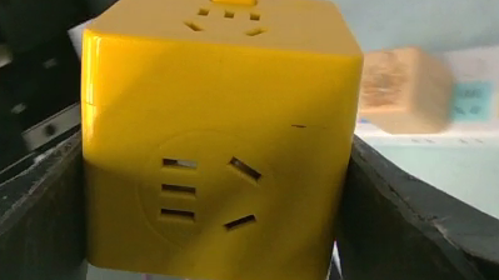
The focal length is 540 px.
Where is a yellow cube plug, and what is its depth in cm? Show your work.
Position in the image: (224, 66)
Edge pixels: (83, 117), (348, 150)
Span in pixels = √((348 - 83)² + (150 - 117)²) = 267 px
True span ≈ 5.6 cm
Distance = focal length · true span / span in pixels = 540 · 5.6 / 267 = 11.3 cm
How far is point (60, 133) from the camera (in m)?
0.237
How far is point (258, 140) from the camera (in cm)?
10.9
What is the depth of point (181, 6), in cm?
12.8
